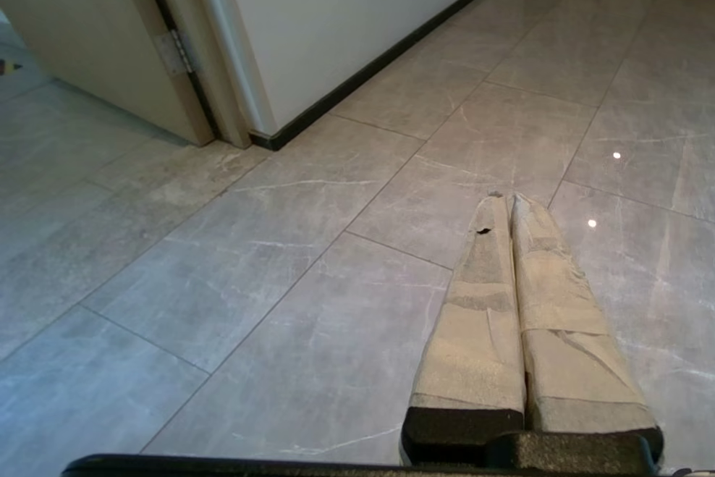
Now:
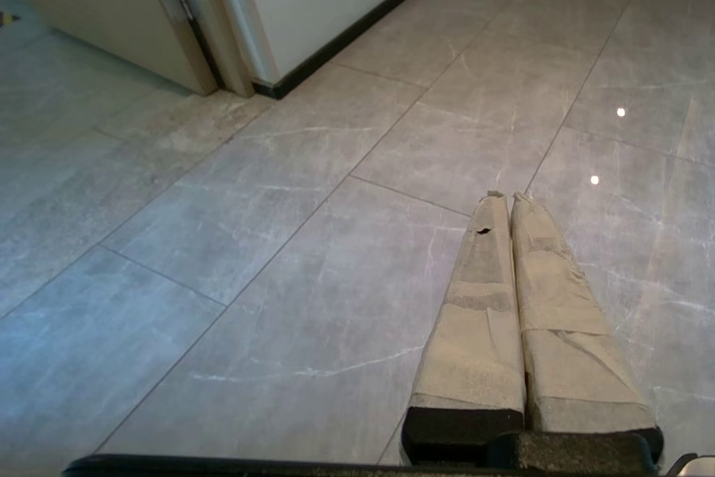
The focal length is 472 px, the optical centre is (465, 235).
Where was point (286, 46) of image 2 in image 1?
[284, 98]
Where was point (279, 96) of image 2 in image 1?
[276, 147]
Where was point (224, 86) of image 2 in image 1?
[221, 137]
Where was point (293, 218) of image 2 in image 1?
[285, 277]
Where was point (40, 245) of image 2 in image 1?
[16, 304]
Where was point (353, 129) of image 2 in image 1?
[350, 182]
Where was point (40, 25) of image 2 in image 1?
[42, 74]
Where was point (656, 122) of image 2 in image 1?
[658, 177]
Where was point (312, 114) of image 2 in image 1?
[309, 166]
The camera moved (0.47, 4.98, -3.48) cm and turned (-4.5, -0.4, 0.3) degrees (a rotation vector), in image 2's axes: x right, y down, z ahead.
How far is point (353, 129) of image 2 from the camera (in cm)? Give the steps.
In image 1: (350, 182)
Lens distortion: small
Without the rotation = (350, 182) rotated by (4.5, 0.4, -0.3) degrees = (352, 145)
Shift in y = 145 - 129 = 16 px
Pixels from centre = 145 - 235 = -90 px
Depth = (focal length * move down - pixels from centre * move ahead) / shift = (472 * 4.98 - (-90) * (-3.48)) / 16 = (2350.56 - 313.2) / 16 = 2037.36 / 16 = 127.3 cm
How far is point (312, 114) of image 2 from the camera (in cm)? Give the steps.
In image 1: (309, 166)
Lens distortion: small
Without the rotation = (309, 166) rotated by (4.5, 0.4, -0.3) degrees = (310, 129)
Shift in y = 129 - 114 = 15 px
Pixels from centre = 129 - 235 = -106 px
Depth = (focal length * move down - pixels from centre * move ahead) / shift = (472 * 4.98 - (-106) * (-3.48)) / 15 = (2350.56 - 368.88) / 15 = 1981.68 / 15 = 132.1 cm
